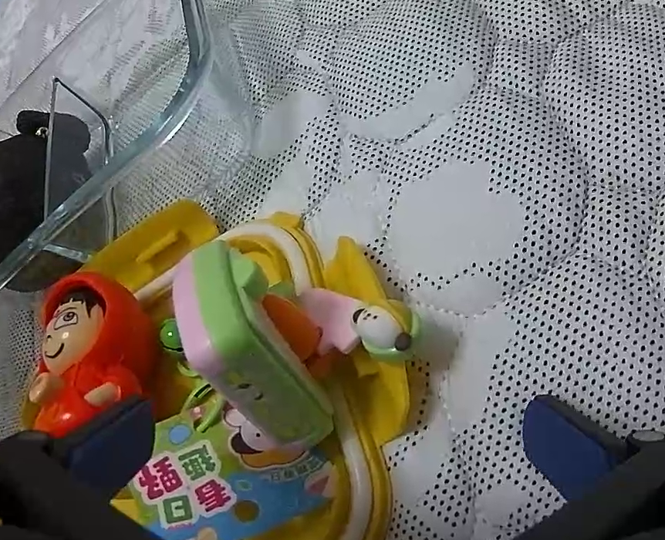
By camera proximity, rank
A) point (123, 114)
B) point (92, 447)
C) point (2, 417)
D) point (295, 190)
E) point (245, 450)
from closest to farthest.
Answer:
point (92, 447) → point (245, 450) → point (295, 190) → point (2, 417) → point (123, 114)

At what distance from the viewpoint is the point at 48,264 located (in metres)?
0.256

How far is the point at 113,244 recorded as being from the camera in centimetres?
25.1

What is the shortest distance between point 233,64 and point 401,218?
14.4 cm

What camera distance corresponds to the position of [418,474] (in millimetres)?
163

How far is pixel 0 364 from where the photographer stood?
1.015ft

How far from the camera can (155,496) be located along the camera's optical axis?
0.164 m

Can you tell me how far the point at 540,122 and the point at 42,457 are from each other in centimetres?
17.4

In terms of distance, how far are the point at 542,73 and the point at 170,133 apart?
139 millimetres

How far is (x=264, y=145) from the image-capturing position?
9.73 inches

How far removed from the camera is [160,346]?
0.215m

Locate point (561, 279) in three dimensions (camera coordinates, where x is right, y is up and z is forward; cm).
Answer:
(6.8, -0.3, 16.2)

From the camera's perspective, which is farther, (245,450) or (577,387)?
(245,450)

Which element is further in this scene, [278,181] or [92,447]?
[278,181]

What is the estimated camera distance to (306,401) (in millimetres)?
156

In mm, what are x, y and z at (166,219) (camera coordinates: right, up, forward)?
(-72, 22, 241)

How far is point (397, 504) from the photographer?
0.163 meters

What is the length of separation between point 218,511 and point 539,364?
105 mm

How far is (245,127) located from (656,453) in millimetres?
223

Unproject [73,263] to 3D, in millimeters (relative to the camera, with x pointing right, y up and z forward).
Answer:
(-128, 3, 265)

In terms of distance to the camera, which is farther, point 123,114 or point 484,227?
point 123,114

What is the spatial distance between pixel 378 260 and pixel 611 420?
0.307 ft

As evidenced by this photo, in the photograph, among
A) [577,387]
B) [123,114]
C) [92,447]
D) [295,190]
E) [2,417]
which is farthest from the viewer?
[123,114]
